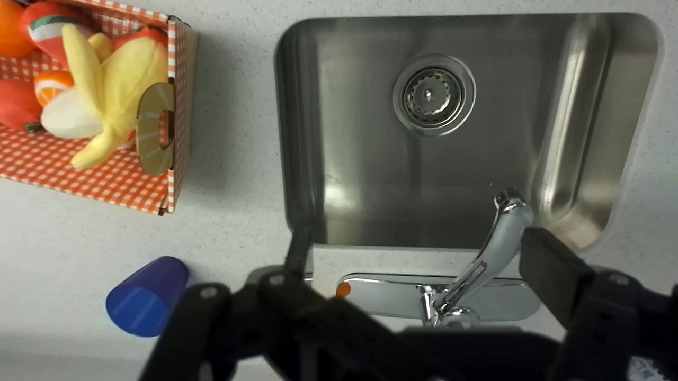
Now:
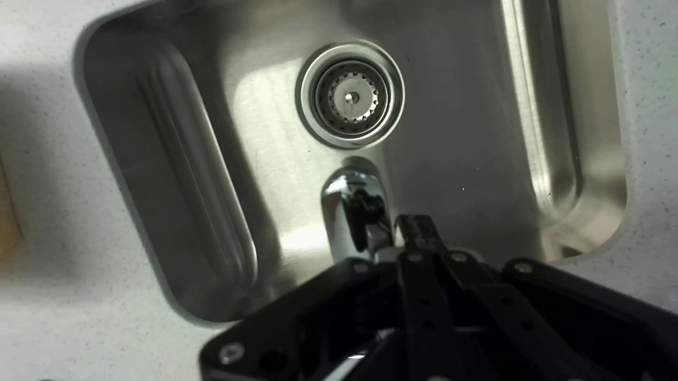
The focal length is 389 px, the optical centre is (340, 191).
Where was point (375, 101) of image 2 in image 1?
[446, 103]
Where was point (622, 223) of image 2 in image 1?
[599, 237]
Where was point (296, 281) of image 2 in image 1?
[350, 222]
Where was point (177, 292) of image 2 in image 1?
[291, 216]
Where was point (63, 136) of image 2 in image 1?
[250, 92]
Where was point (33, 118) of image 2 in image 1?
[231, 73]
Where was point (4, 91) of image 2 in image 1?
[215, 47]
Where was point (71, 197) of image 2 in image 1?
[240, 135]
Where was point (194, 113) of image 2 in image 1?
[310, 78]
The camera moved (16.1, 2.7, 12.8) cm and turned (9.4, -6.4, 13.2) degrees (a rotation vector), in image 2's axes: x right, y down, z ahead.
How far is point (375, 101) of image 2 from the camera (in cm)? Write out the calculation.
In image 1: (446, 103)
Lens distortion: small
Corrected for the turn = (446, 103) rotated by (-9.4, 6.4, -13.2) degrees = (474, 139)
Disparity in x = 474 − 375 = 99 px
Pixels from centre = 474 − 340 = 134 px
Depth = (focal length × move right − pixels from centre × move ahead) ÷ disparity = (389 × 16.1 − 134 × 12.8) ÷ 99 = (6262.9 − 1715.2) ÷ 99 = 4547.7 ÷ 99 = 45.9 cm
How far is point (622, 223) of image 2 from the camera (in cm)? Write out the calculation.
In image 1: (599, 237)
Lens distortion: small
Corrected for the turn = (599, 237) rotated by (-9.4, 6.4, -13.2) degrees = (686, 237)
Disparity in x = 686 − 622 = 64 px
Pixels from centre = 686 − 340 = 346 px
Depth = (focal length × move right − pixels from centre × move ahead) ÷ disparity = (389 × 16.1 − 346 × 12.8) ÷ 64 = (6262.9 − 4428.8) ÷ 64 = 1834.1 ÷ 64 = 28.7 cm
